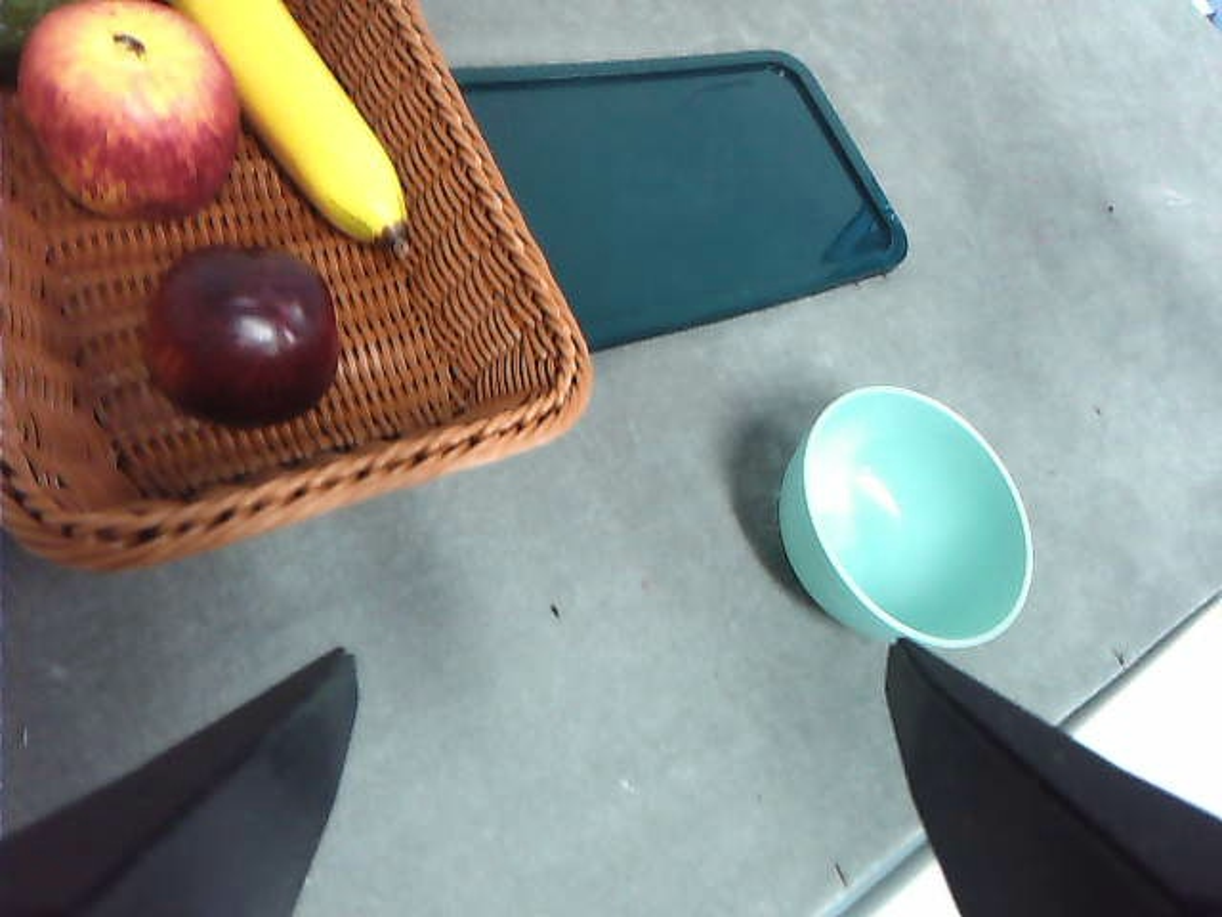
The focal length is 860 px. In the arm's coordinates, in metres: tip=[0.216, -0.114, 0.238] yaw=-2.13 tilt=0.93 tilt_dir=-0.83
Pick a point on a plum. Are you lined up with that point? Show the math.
Plum: pixel (241, 335)
Going straight down, the gripper lands at: (418, 845)
Gap right in the picture ≈ -0.083 m
Gap up in the picture ≈ 0.138 m
Picture right, in the arm's axes = (cos(yaw), sin(yaw)) = (cos(-2.13), sin(-2.13)) = (-0.531, -0.848)
Picture up, in the arm's axes = (-sin(yaw), cos(yaw)) = (0.848, -0.531)
Move = gap right * picture right + gap up * picture up = -0.083 * (-0.531, -0.848) + 0.138 * (0.848, -0.531) = (0.161, -0.003) m
Target = tip + move = (0.216, -0.114) + (0.161, -0.003) = (0.377, -0.117) m
Length of the move = sqrt(0.161^2 + (-0.003)^2) = 0.161 m
Lined up (within 0.02 m)? 0.161 >= 0.02, so no
